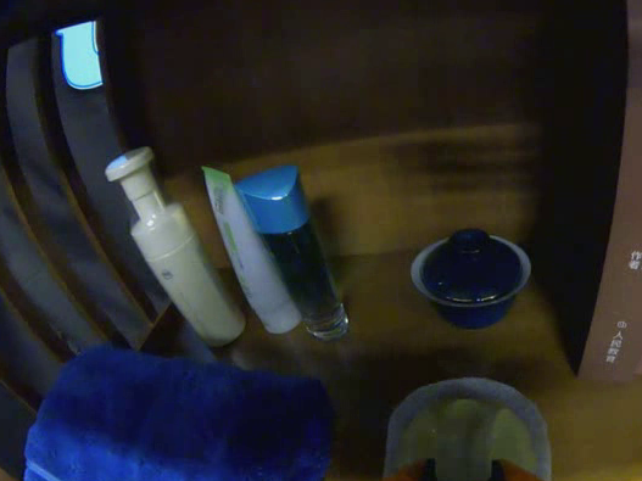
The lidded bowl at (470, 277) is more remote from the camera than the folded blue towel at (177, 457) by 6.2 cm.
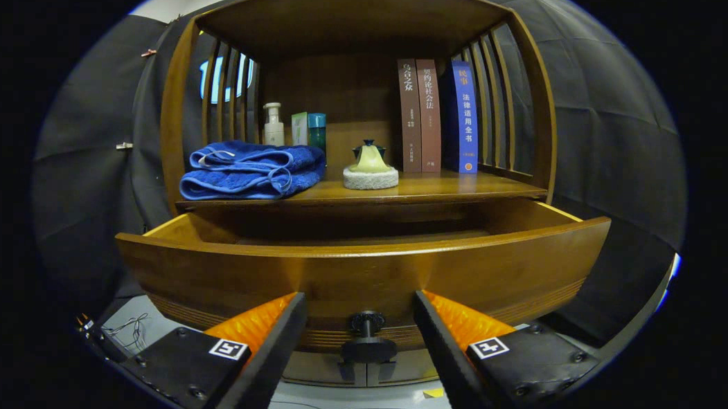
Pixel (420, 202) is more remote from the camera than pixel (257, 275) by 11.9 cm.
